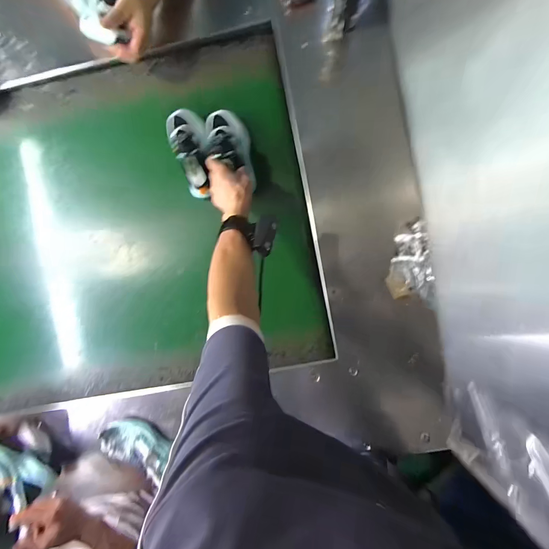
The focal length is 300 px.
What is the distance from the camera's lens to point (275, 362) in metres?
0.699

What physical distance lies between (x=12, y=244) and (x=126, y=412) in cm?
56.8

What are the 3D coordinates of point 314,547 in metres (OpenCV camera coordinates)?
(0.023, 0.159, 0.173)

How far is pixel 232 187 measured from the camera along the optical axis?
559 millimetres

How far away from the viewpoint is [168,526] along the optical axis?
181 millimetres

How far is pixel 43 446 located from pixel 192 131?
82.6cm

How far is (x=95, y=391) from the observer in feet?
2.432

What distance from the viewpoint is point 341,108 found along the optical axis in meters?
0.629

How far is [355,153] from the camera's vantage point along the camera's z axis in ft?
2.114

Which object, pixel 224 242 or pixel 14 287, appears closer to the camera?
pixel 224 242

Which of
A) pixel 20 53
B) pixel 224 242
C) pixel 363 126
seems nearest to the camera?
pixel 224 242

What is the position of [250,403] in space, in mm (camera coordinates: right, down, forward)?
(-22, 119, 274)

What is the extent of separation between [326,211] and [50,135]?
0.702 m

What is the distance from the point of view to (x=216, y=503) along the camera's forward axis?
7.15 inches

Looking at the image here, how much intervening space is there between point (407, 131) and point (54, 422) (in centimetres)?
104.7

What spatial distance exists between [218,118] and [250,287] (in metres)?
0.454

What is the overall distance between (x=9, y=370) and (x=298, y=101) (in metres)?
1.188

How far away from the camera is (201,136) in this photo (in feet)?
2.224

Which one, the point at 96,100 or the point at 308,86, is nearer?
the point at 308,86

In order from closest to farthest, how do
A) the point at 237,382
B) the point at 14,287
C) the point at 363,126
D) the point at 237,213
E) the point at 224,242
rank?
the point at 237,382 → the point at 224,242 → the point at 237,213 → the point at 363,126 → the point at 14,287

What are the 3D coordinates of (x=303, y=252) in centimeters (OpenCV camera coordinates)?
(6.7, -5.0, 67.7)

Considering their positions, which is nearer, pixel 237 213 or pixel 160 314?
pixel 237 213

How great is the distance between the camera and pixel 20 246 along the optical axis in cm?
83.6
